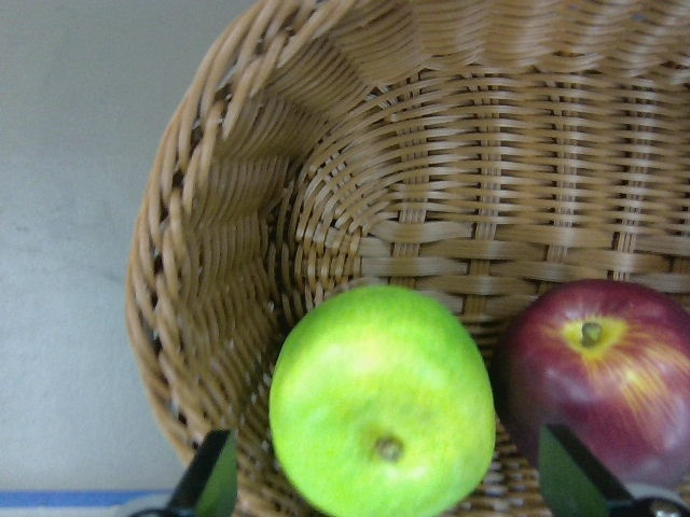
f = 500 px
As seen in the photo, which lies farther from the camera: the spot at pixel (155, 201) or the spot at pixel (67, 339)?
the spot at pixel (67, 339)

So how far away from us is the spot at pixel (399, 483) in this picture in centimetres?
16.2 cm

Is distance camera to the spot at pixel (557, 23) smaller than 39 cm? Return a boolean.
true

